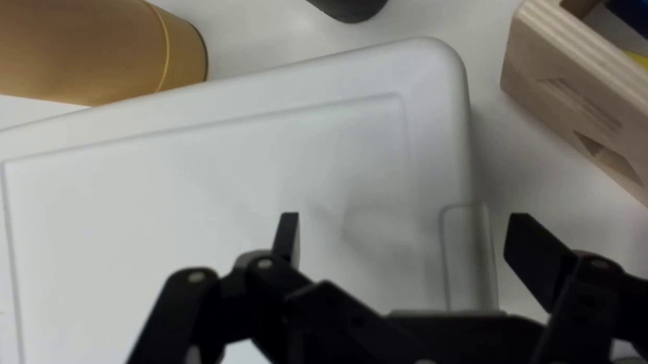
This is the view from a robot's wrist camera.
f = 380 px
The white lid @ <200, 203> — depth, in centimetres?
That's 19.0 centimetres.
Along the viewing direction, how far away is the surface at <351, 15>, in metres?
I'd estimate 0.272 metres.
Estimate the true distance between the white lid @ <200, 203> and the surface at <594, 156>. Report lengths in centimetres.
22.0 centimetres or so.
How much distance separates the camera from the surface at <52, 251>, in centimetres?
22.6 centimetres or so.
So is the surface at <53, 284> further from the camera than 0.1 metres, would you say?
Yes.
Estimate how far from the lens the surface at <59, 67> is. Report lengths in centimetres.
Approximately 23.9 centimetres.
